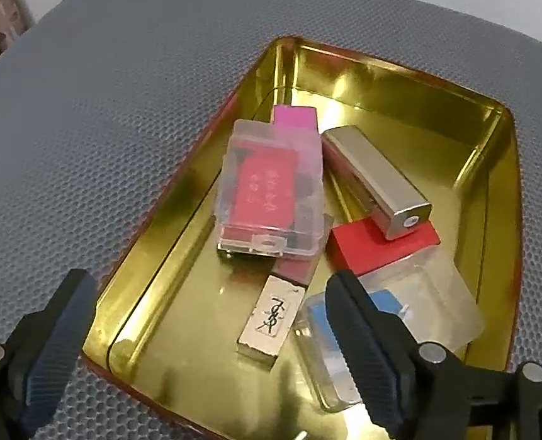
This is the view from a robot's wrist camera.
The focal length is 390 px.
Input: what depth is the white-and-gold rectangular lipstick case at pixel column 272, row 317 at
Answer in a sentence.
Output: Along the camera's viewing axis, the white-and-gold rectangular lipstick case at pixel column 272, row 317 is 18cm out.
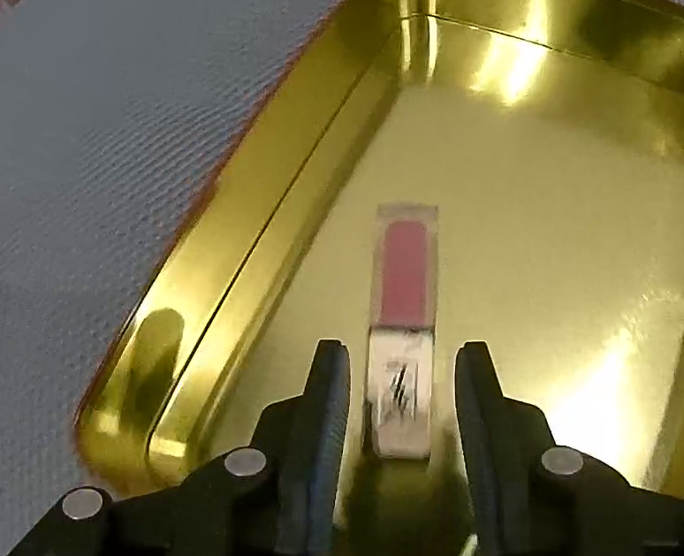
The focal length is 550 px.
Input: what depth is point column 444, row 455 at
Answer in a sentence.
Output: Along the camera's viewing axis, point column 444, row 455 is 17cm out.
